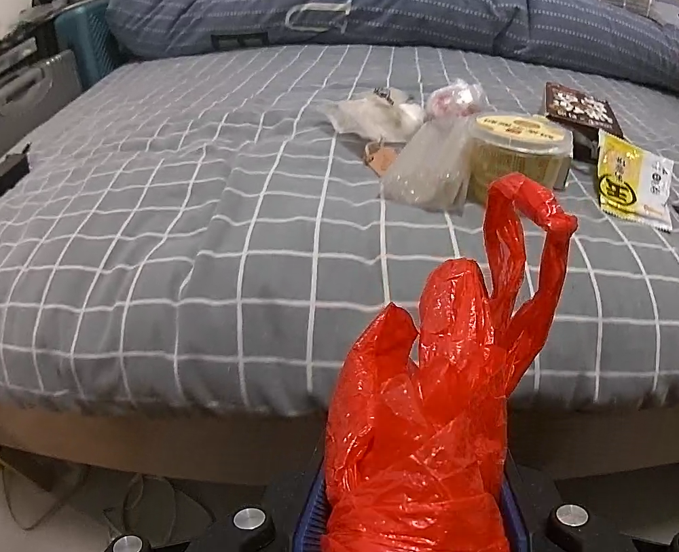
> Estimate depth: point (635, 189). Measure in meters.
0.330 metres
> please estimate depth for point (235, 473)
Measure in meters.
0.402 metres
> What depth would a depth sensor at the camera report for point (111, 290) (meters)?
0.289 metres
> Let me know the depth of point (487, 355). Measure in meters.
0.094 metres
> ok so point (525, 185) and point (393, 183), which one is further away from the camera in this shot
point (393, 183)
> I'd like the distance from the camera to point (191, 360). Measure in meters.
0.261 metres
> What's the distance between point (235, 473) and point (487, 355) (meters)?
0.391 metres
